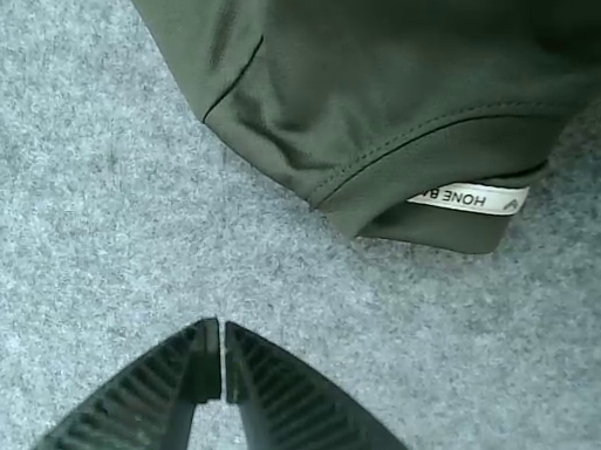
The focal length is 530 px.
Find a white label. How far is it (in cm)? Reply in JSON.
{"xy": [477, 198], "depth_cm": 17.6}
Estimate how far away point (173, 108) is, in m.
0.224
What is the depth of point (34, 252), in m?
0.252
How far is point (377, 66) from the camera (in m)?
0.177
